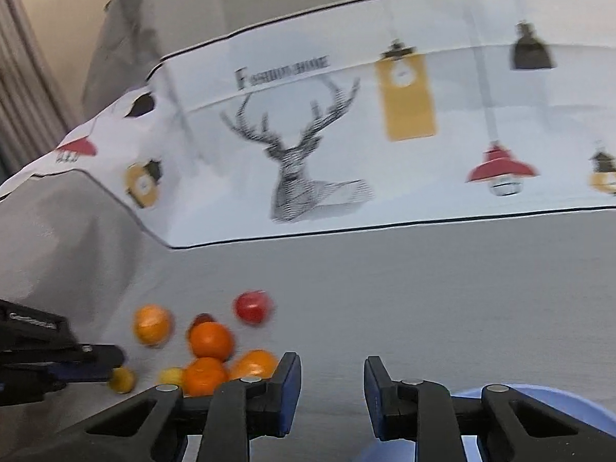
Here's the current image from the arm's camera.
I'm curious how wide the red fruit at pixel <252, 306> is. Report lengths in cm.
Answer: 3.4
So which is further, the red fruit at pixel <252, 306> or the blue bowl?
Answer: red fruit
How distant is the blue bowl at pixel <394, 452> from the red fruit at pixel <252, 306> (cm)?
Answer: 17.9
